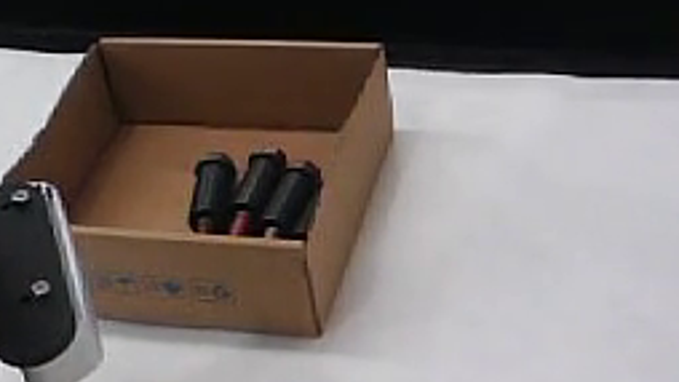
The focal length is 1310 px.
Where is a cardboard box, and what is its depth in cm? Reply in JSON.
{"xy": [209, 284], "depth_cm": 52.9}
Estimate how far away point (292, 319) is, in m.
0.530
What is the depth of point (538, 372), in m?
0.499
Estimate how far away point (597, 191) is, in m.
0.573
